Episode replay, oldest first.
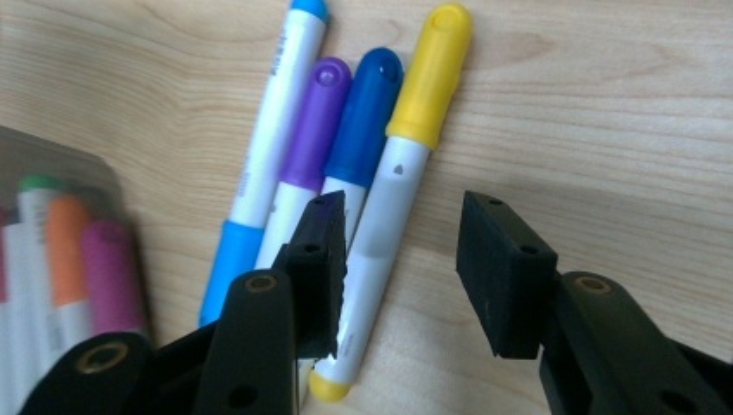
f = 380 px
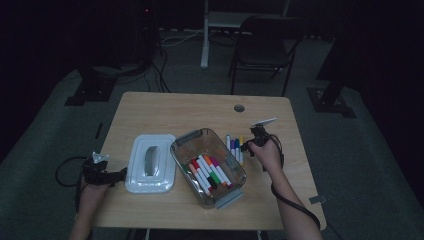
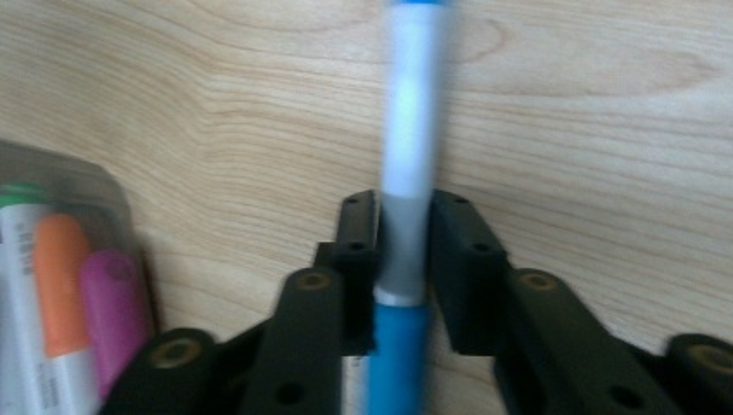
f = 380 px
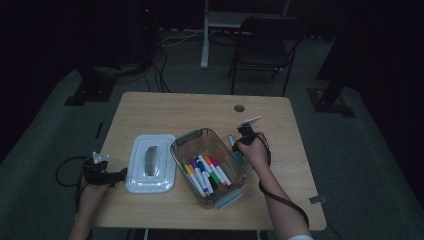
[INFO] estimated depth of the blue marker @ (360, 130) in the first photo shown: 0.123 metres
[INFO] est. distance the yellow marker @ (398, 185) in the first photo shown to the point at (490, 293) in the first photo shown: 0.049 metres
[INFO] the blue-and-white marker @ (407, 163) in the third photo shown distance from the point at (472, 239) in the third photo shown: 0.026 metres
